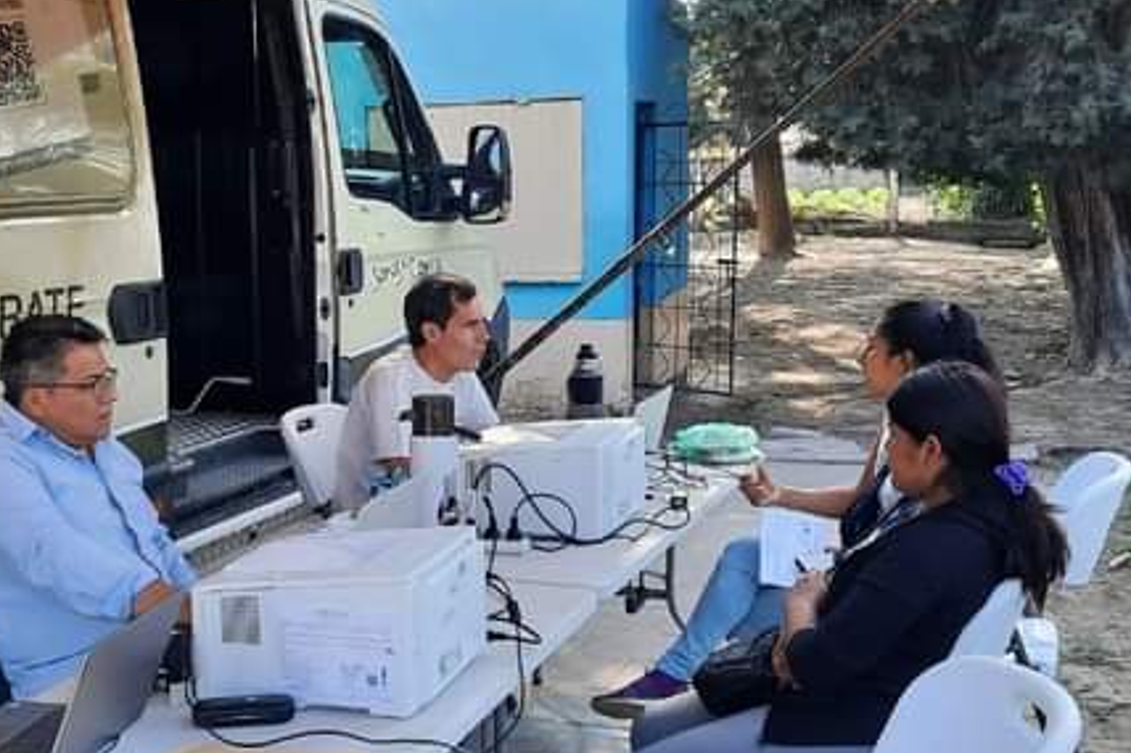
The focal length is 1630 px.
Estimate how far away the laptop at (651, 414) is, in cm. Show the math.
Edges: (662, 387), (648, 453)
Real size ≈ 17.6 cm
Size in pixels = √((662 - 648)² + (453 - 387)²) = 67 px
Depth = focal length · real size / size in pixels = 1630 · 17.6 / 67 = 428.2 cm
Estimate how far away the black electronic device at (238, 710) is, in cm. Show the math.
Edges: (191, 715), (297, 707)
Real size ≈ 15.8 cm
Size in pixels = √((297 - 191)² + (715 - 707)²) = 106 px
Depth = focal length · real size / size in pixels = 1630 · 15.8 / 106 = 243.0 cm
